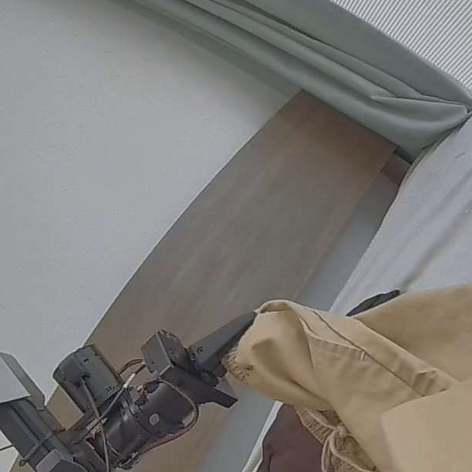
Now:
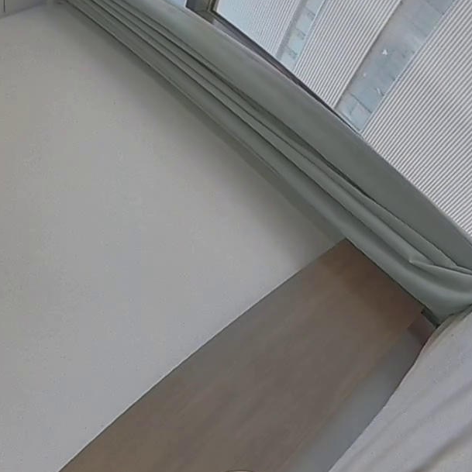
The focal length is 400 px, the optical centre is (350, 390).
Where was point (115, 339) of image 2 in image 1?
[89, 235]
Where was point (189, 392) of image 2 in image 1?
[173, 267]
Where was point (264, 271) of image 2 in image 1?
[224, 137]
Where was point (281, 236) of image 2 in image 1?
[235, 101]
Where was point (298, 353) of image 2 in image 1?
[275, 210]
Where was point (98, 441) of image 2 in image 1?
[95, 335]
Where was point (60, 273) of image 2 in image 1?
[20, 189]
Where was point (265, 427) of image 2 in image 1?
[255, 286]
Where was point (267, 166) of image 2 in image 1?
[205, 33]
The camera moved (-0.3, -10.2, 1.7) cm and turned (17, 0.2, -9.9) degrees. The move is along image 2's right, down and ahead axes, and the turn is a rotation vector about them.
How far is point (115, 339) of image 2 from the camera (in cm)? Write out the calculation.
Match in image 1: (89, 235)
Lens distortion: too large to triangulate
Estimated depth ~ 98.3 cm
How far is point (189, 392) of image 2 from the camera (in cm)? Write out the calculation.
Match in image 1: (173, 267)
Lens distortion: too large to triangulate
Estimated depth ~ 100.4 cm
